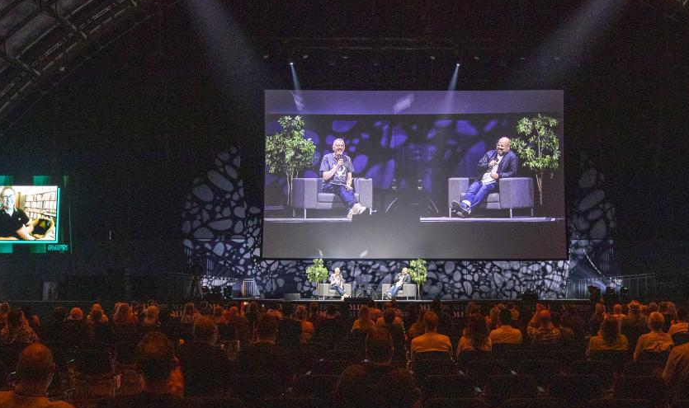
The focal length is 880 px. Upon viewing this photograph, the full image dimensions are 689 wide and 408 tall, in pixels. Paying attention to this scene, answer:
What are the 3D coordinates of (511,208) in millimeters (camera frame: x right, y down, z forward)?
(4148, 125, 21746)

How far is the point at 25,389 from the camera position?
13.7ft

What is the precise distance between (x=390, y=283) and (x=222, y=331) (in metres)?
10.8

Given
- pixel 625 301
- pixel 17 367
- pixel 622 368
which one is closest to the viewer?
pixel 17 367

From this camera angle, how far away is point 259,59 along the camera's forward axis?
2349cm

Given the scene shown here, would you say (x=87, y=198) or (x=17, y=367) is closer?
(x=17, y=367)

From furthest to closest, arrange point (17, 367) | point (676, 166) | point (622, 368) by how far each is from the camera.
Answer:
point (676, 166)
point (622, 368)
point (17, 367)

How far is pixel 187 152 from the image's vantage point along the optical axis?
2333 centimetres

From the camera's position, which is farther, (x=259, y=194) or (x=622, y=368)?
(x=259, y=194)

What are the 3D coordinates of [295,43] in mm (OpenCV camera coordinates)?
(-1221, -4054, 22206)

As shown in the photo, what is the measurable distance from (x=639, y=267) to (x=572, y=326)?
12.1 metres

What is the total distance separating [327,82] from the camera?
23.5 m

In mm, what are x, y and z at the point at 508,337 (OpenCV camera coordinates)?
(1827, 1487, 9762)

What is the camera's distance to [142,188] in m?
23.2

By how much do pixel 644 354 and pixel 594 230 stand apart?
14.9 m

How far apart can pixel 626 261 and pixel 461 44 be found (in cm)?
705

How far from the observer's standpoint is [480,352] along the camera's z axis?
8.66 meters

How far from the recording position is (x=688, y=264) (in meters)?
22.4

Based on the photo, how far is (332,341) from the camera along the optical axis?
10719 mm

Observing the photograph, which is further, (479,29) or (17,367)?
(479,29)

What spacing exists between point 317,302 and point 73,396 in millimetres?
11421

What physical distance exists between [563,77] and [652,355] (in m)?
15.5

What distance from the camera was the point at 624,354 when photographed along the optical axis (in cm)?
855
